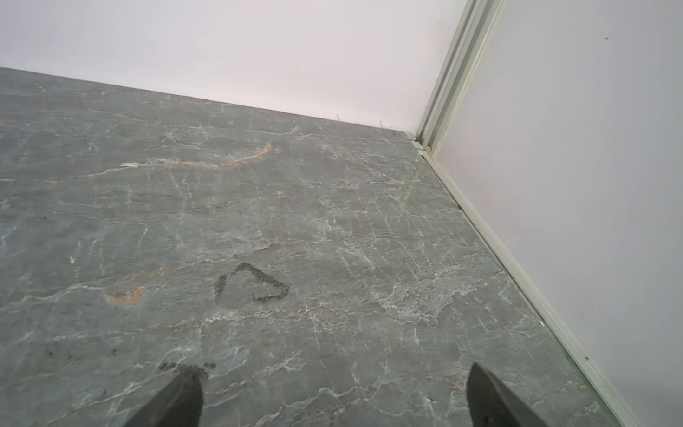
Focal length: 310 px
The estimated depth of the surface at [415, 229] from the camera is 318 millimeters.
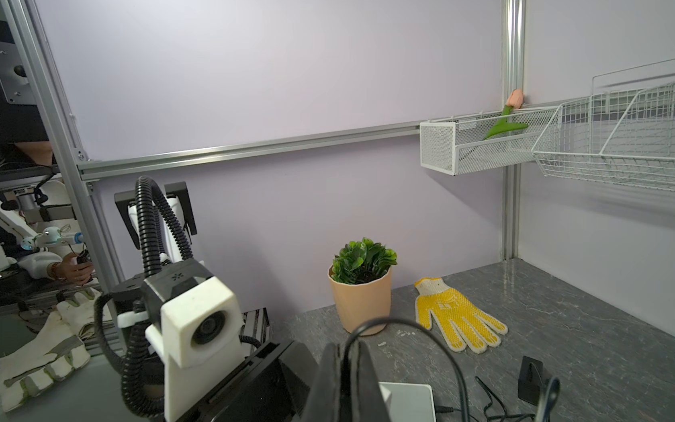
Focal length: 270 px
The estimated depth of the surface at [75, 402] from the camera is 521 millimeters.
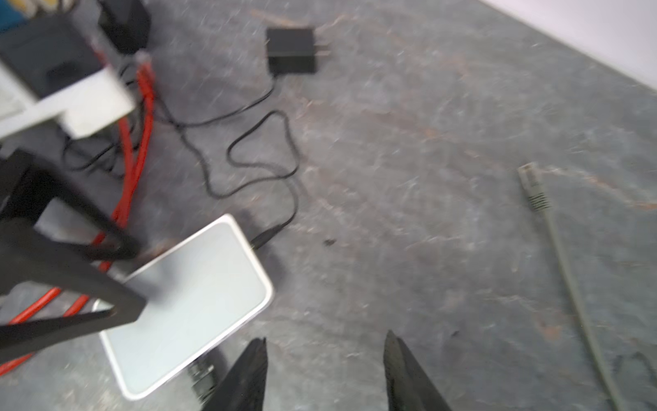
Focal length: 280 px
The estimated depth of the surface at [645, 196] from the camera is 269 millimeters.
